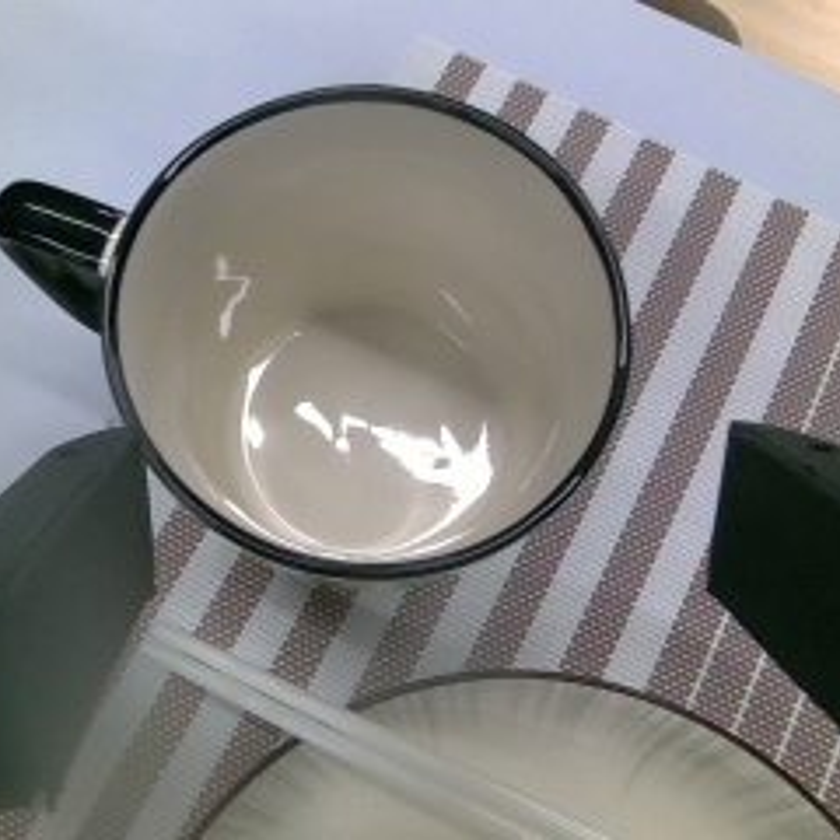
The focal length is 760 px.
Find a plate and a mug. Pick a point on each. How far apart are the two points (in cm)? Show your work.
Plate: pixel (628, 764), depth: about 18.1 cm
Mug: pixel (376, 271), depth: about 20.3 cm
Gap in the image plane: about 13.6 cm
Depth gap = 20.3 - 18.1 = 2.2 cm
Total distance = sqrt(gap in the image plane^2 + depth gap^2) = sqrt(13.6^2 + 2.2^2) = 13.8 cm
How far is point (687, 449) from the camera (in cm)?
21.8
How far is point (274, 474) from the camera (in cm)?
21.7
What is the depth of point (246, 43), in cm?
25.5
